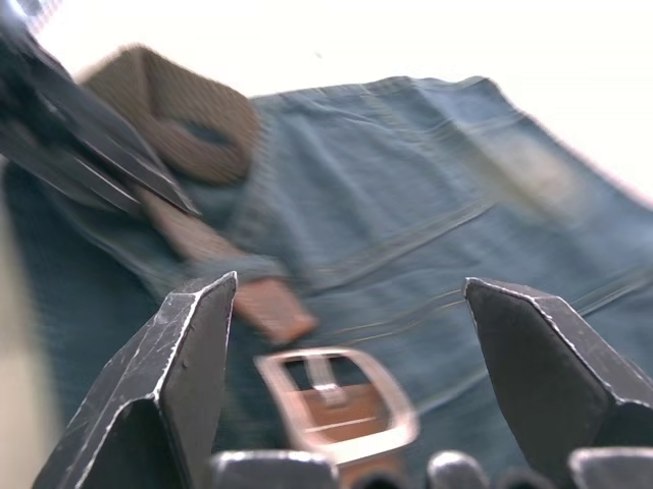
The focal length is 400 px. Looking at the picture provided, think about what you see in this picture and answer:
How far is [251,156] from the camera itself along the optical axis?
0.21 metres

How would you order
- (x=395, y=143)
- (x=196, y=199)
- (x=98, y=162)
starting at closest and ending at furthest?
(x=98, y=162) → (x=196, y=199) → (x=395, y=143)

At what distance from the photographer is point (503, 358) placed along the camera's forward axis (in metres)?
0.09

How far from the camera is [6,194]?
0.526 feet

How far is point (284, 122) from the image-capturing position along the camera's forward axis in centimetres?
26.5

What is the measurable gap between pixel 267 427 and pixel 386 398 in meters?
0.04

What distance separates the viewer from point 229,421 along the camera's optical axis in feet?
0.42

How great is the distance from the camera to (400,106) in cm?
34.9

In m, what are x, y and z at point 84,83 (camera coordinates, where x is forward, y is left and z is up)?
(0.154, 0.095, 0.063)

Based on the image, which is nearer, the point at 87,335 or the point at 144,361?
the point at 144,361

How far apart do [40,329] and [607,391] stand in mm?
158

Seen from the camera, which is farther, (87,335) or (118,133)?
(118,133)

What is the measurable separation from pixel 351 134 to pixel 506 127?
0.21 m

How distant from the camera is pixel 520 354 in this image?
80 millimetres

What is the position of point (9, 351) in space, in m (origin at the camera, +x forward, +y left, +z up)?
(0.127, 0.102, -0.035)

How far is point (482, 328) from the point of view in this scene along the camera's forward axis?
9.9cm

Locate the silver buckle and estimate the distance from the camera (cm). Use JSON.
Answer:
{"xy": [337, 392], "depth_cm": 13.5}

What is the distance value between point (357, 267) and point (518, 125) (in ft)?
1.05
